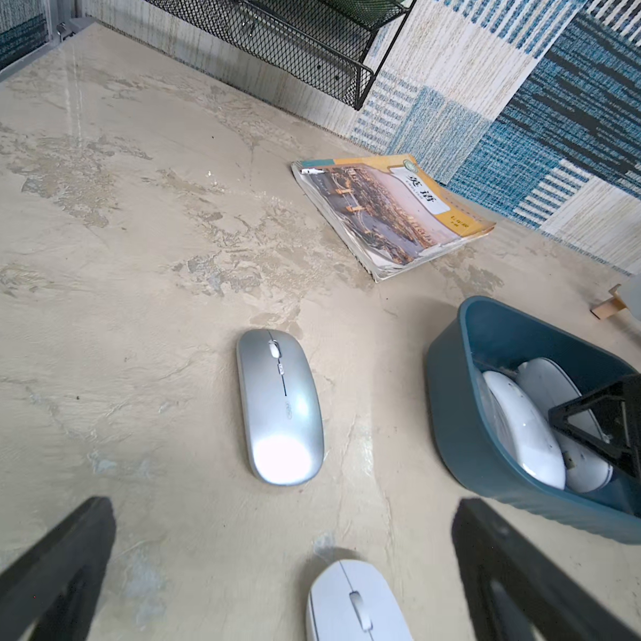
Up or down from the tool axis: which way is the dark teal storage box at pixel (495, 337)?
You'd move down.
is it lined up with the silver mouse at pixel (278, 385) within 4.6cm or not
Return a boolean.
False
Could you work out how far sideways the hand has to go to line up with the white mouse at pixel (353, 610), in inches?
Roughly 1.4in right.
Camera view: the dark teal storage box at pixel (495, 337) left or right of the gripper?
Right, no doubt.
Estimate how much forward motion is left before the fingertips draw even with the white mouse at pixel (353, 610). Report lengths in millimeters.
41mm ahead.
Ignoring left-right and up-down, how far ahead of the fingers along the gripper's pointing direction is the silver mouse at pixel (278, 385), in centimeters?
It's 13.8cm.
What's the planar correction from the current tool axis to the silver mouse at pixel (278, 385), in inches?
It's 0.3in left and 2.7in down.
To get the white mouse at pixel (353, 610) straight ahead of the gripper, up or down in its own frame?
The gripper should go down.
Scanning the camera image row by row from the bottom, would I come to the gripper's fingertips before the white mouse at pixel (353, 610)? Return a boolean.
False.
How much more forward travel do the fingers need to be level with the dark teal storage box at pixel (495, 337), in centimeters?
23.9cm.
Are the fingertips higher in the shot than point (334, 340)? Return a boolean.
False.
